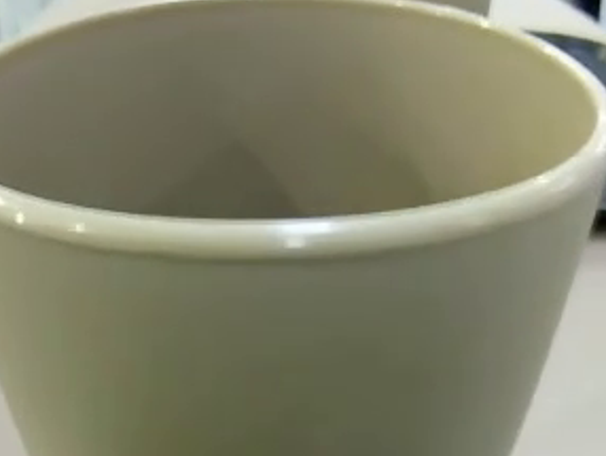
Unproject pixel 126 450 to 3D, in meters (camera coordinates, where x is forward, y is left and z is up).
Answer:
(0.071, 0.017, -0.021)

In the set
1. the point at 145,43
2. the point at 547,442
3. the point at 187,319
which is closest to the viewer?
the point at 187,319

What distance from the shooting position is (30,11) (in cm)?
380.8

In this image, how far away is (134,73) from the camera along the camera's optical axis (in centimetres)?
12.2

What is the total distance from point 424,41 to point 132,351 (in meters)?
0.08

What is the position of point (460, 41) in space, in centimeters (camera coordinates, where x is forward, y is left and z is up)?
(11.6, -2.5, 2.9)

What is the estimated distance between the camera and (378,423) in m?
0.07

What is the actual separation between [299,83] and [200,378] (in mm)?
77

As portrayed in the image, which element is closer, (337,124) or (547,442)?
(337,124)

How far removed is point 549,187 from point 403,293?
0.056 ft

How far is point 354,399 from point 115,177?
0.07m

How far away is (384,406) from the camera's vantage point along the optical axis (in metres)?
0.07

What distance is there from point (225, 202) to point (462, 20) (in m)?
0.05

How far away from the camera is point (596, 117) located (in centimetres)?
8.7

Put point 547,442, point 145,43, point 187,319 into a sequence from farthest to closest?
1. point 547,442
2. point 145,43
3. point 187,319

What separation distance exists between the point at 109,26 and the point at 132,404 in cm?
7.1

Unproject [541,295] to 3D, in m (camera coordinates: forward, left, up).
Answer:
(0.074, -0.024, -0.006)

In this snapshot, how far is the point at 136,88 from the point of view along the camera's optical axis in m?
0.12

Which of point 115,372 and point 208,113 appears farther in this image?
point 208,113

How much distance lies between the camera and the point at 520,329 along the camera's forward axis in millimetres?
73

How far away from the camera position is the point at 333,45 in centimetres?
12.7

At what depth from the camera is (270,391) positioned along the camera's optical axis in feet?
0.21

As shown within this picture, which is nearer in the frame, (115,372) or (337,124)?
(115,372)
